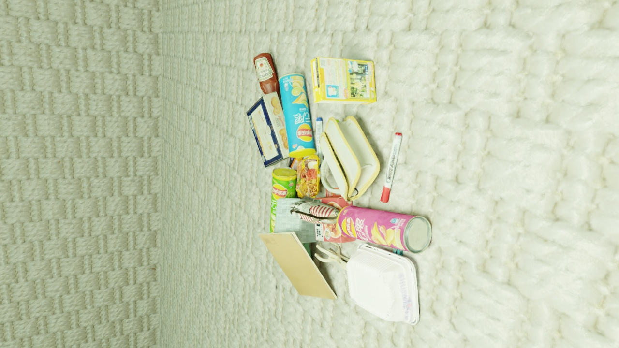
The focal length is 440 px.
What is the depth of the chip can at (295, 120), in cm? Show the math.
Edges: (291, 73), (303, 156)
Real size parallel to the image plane ≈ 21.9 cm
Size in the image = √((303 − 291)² + (156 − 73)²) = 84 px
Distance = focal length × real size / size in the image = 440 × 21.9 / 84 = 114.7 cm
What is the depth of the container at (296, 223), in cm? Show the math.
Edges: (300, 199), (300, 242)
Real size parallel to the image plane ≈ 11.2 cm
Size in the image = 242 − 199 = 43 px
Distance = focal length × real size / size in the image = 440 × 11.2 / 43 = 114.6 cm
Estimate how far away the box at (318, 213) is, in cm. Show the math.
Edges: (290, 204), (336, 220)
Real size parallel to the image plane ≈ 11.2 cm
Size in the image = √((336 − 290)² + (220 − 204)²) = 49 px
Distance = focal length × real size / size in the image = 440 × 11.2 / 49 = 100.6 cm
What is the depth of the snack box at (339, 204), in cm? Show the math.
Edges: (328, 190), (328, 241)
Real size parallel to the image plane ≈ 12.1 cm
Size in the image = 241 − 190 = 51 px
Distance = focal length × real size / size in the image = 440 × 12.1 / 51 = 104.4 cm
